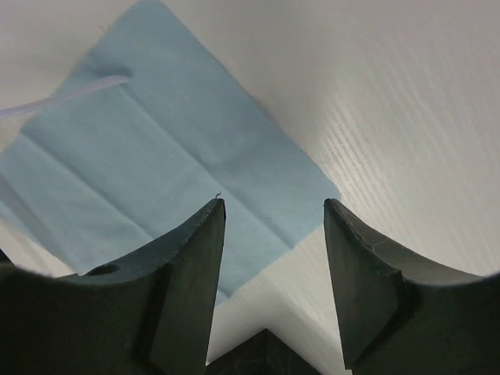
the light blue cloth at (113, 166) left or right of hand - left
